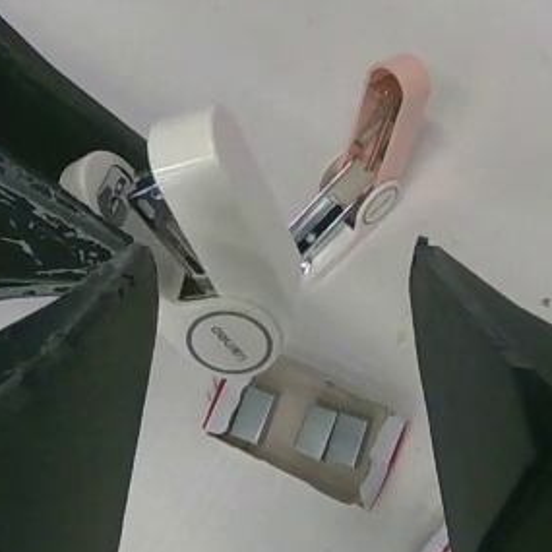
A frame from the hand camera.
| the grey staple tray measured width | 0.040 m |
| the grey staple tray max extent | 0.073 m |
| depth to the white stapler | 0.164 m |
